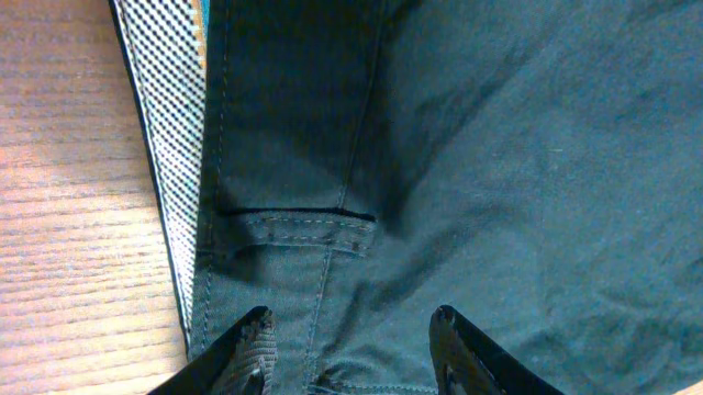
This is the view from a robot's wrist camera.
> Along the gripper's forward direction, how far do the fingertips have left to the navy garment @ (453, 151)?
4.5 centimeters.
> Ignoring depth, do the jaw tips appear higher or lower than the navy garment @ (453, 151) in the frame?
Lower.
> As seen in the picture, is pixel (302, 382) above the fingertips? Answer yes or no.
No.
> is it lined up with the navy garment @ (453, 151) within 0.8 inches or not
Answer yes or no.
No.
